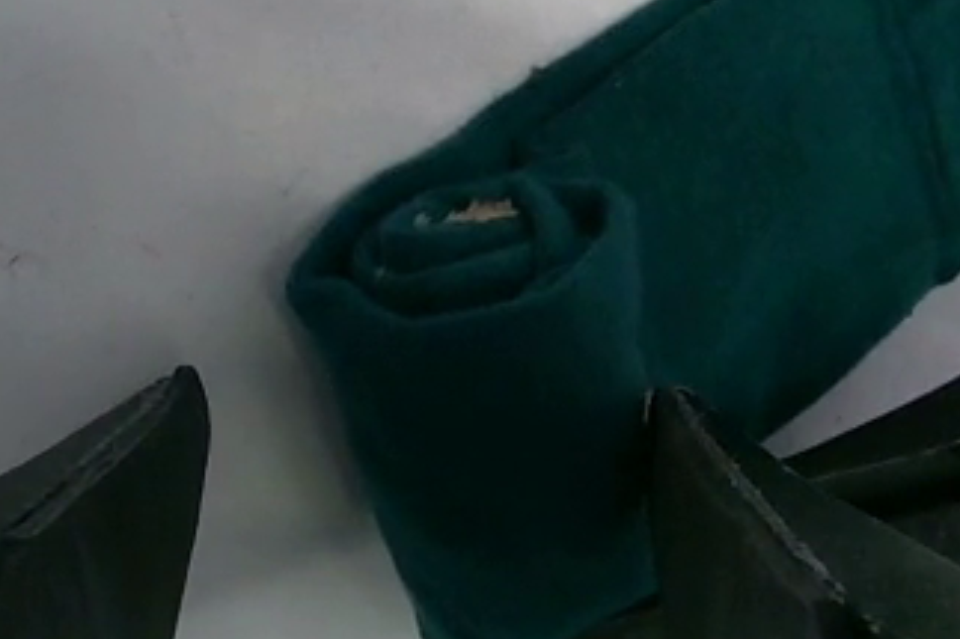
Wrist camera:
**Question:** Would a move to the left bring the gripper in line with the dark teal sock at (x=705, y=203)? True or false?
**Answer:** False.

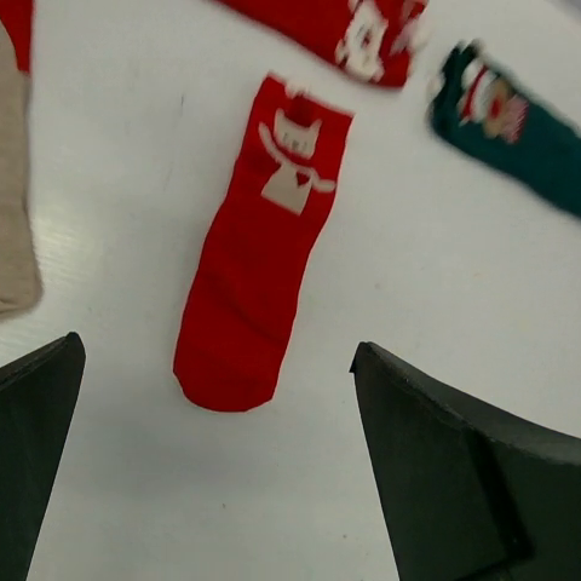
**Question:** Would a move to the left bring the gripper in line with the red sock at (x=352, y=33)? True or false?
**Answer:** False.

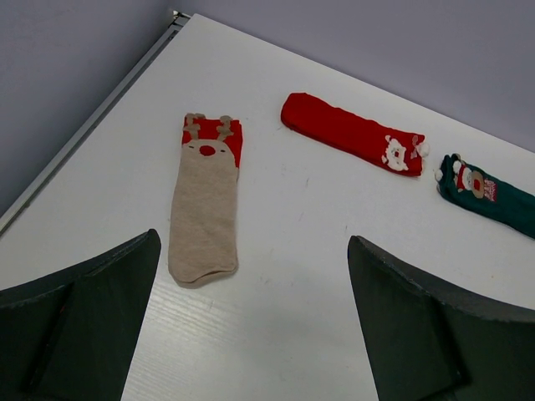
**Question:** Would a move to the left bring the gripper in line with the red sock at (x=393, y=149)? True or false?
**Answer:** False.

